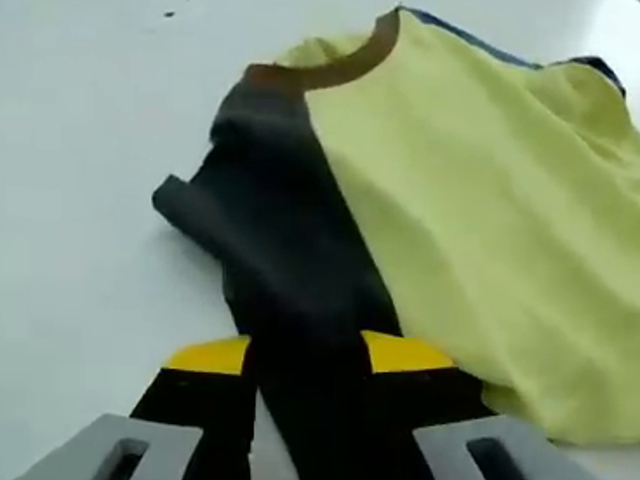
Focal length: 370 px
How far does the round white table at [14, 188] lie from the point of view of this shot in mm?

162mm

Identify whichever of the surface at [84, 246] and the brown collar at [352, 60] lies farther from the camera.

The brown collar at [352, 60]

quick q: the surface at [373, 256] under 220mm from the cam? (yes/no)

Yes

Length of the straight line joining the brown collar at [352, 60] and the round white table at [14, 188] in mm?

227mm

